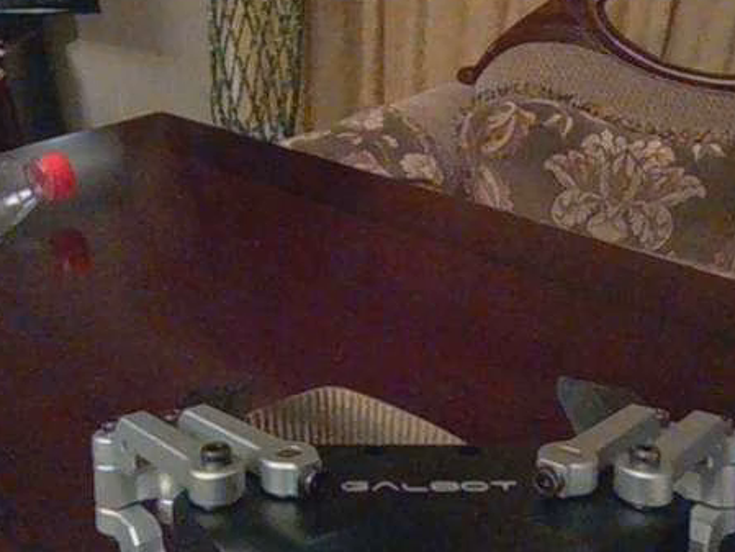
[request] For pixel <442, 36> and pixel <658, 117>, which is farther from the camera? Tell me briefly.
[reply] The more distant is pixel <442, 36>.
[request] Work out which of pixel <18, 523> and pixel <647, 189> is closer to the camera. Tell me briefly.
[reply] Closer: pixel <18, 523>
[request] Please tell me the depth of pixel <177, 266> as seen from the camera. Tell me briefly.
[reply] It's 0.42 meters away.
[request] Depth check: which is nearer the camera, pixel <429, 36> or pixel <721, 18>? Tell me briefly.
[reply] I'd say pixel <721, 18>.
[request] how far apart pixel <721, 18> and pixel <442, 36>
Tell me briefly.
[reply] Approximately 0.93 meters.
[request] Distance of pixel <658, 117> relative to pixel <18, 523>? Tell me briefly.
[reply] Close to 1.42 meters.
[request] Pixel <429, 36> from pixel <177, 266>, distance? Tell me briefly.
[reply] It's about 2.15 meters.
